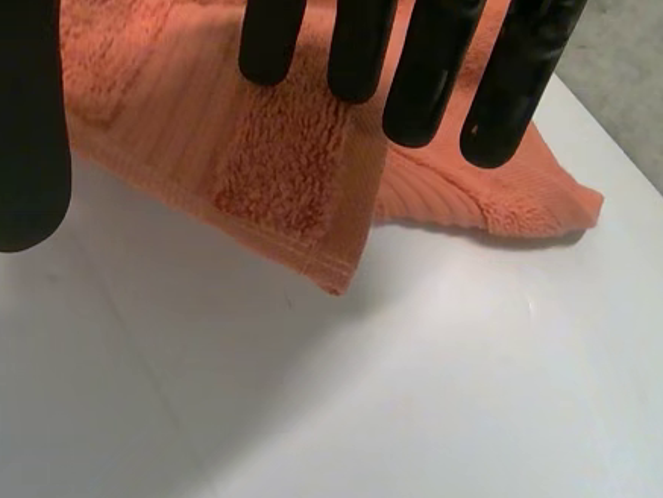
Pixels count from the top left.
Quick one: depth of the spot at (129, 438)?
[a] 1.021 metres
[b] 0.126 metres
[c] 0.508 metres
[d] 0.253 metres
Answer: b
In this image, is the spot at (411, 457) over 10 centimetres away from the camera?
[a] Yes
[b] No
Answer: a
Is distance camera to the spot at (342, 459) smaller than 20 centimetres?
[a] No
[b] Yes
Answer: b
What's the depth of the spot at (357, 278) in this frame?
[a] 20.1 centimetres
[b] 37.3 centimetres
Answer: a
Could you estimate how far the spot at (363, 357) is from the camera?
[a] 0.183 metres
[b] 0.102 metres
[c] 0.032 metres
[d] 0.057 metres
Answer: a
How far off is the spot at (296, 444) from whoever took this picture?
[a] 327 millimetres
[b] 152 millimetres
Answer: b
